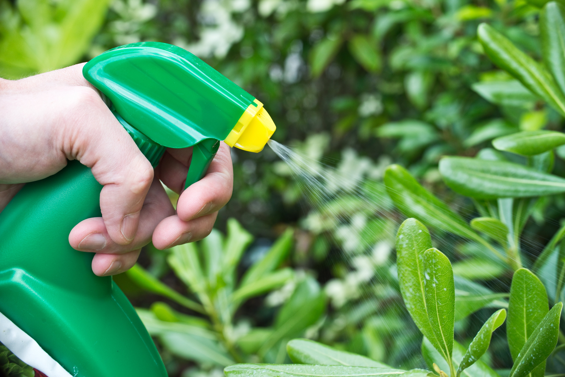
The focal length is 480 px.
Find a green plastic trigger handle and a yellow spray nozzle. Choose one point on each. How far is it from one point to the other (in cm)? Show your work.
Green plastic trigger handle: pixel (201, 160), depth: about 23.5 cm
Yellow spray nozzle: pixel (252, 129), depth: about 22.8 cm
Offset across the image: about 2.9 cm
Depth offset = 23.5 - 22.8 = 0.7 cm
Distance = sqrt(offset across the image^2 + depth offset^2) = sqrt(2.9^2 + 0.7^2) = 3.0 cm
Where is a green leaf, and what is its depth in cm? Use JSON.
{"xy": [420, 282], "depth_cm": 21.0}
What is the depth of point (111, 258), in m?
0.242
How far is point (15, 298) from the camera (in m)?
0.226
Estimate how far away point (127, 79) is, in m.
0.225
